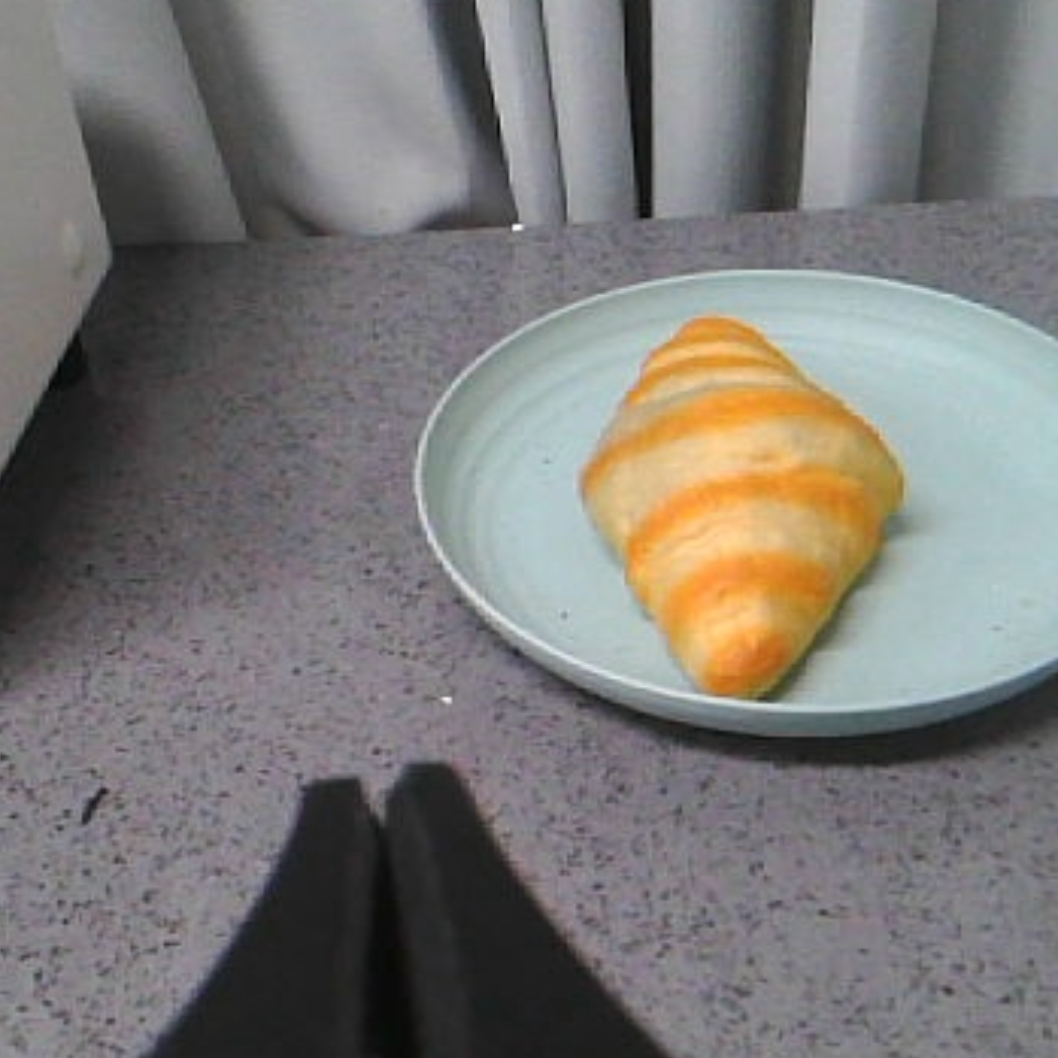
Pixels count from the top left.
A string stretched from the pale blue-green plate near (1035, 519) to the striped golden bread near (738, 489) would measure 0.09 m.
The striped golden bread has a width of 0.08 m.
